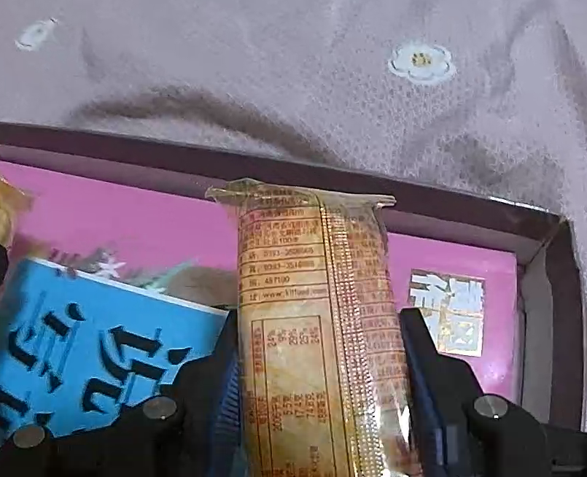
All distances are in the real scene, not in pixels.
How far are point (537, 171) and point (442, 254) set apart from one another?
6.6 cm

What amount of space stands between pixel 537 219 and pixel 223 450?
143 millimetres

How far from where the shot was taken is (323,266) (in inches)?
4.25

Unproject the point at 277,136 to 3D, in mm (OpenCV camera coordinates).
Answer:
(-8, -47, 205)

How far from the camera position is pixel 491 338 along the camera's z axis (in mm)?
160

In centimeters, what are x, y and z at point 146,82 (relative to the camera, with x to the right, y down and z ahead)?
(-8.2, -8.4, 22.6)

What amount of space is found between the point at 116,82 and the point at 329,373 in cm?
21.0

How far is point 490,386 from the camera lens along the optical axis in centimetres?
15.1

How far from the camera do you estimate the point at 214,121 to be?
0.211 m

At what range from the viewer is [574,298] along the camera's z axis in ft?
0.461

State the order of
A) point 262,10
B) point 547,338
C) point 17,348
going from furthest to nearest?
point 262,10, point 17,348, point 547,338

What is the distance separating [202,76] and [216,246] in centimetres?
9.9

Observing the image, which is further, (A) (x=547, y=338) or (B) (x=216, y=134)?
(B) (x=216, y=134)

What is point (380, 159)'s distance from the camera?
0.197m

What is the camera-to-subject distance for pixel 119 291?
0.595 feet

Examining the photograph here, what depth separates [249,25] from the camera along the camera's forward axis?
248 mm

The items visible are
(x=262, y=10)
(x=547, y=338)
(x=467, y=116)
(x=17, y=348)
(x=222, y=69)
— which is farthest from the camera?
(x=262, y=10)

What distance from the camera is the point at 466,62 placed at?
0.734 feet

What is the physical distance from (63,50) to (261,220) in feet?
0.769

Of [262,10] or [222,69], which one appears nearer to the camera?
[222,69]

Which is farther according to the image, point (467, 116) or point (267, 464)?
point (467, 116)

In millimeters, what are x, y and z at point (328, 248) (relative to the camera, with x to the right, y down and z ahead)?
(9, 2, 111)

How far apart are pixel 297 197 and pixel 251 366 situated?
47 millimetres
